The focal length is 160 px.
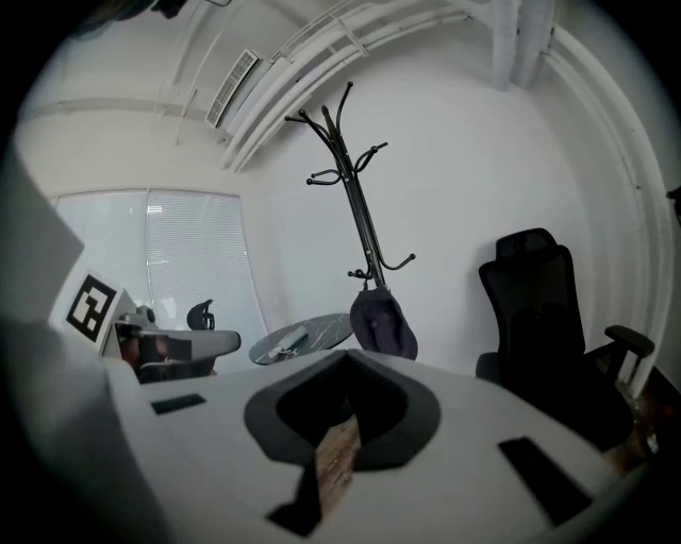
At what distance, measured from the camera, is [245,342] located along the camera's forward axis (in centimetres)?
152.0

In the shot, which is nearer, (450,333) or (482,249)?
(482,249)

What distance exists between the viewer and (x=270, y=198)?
1.80 metres

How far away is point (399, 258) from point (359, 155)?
0.86 metres

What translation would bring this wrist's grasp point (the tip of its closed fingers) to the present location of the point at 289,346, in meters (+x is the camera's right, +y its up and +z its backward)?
(-0.301, -0.404, -0.762)

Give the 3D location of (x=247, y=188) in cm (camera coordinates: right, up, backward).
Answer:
(-127.0, 108.8, -183.8)

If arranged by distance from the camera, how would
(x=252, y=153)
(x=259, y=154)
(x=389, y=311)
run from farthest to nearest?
(x=259, y=154), (x=252, y=153), (x=389, y=311)

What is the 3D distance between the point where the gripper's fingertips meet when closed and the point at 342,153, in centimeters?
56.9

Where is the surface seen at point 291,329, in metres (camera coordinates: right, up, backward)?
(-0.434, -0.514, -1.283)

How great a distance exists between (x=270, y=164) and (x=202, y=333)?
2355 mm

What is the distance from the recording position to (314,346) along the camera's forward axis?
2.712 feet

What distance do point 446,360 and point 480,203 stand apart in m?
1.03

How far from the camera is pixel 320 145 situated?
1293 millimetres

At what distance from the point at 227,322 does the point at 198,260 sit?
71.7cm

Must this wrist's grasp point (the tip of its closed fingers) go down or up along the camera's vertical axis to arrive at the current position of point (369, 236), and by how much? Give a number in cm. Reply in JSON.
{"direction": "up", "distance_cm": 15.3}

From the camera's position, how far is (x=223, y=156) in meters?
1.47

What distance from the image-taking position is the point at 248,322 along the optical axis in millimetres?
1600

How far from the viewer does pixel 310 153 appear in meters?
1.38

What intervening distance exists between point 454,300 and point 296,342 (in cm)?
102.1

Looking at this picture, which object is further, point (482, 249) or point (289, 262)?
point (289, 262)

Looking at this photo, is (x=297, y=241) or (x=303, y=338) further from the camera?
(x=297, y=241)

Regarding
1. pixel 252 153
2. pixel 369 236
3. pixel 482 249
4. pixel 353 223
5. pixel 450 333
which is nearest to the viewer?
pixel 369 236

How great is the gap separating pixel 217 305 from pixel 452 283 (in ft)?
6.77

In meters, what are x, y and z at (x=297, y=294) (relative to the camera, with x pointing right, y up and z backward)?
(-0.482, -0.273, -1.682)

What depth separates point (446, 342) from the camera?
90.7 cm

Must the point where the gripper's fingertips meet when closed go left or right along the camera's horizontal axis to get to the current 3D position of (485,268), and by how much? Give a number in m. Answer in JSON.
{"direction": "right", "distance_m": 0.770}

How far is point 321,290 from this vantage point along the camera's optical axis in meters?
1.48
